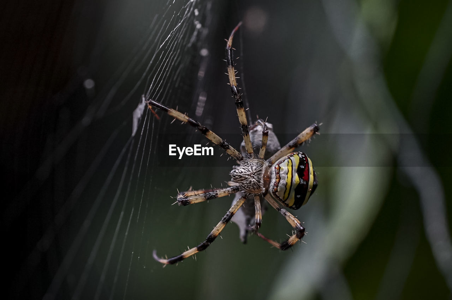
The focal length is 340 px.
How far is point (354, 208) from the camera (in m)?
0.072
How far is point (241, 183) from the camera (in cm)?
6.6
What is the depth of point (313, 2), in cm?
9.8
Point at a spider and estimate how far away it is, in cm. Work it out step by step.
Pixel: (253, 172)
Edges: (231, 33), (274, 246)
Apparent size = sqrt((274 - 231)^2 + (246 - 33)^2) = 217 px
Physical size: about 4.0 cm
Distance = focal length * physical size / apparent size = 340 * 4.0 / 217 = 6.3 cm
